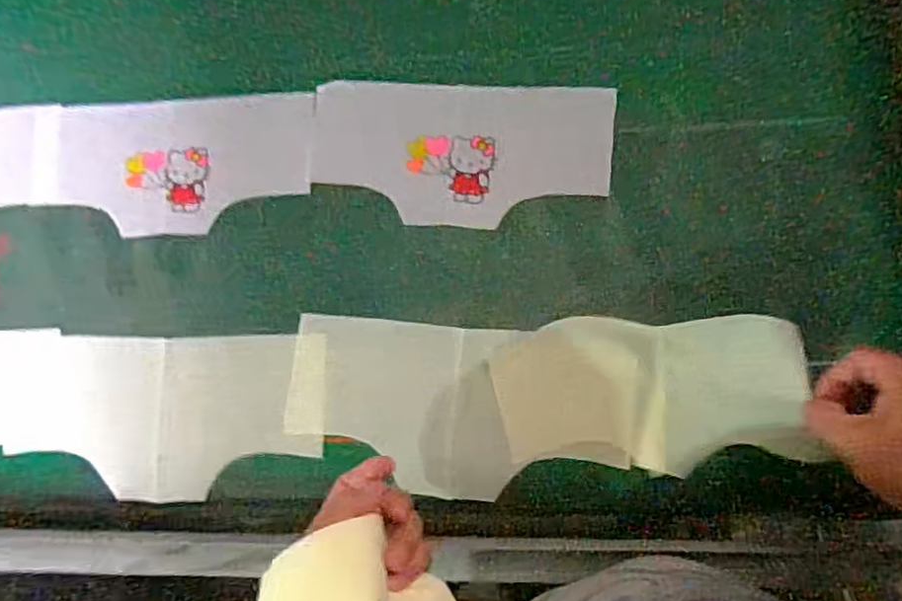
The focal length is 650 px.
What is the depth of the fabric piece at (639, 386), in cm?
53.5
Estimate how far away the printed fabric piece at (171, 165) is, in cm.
62.7
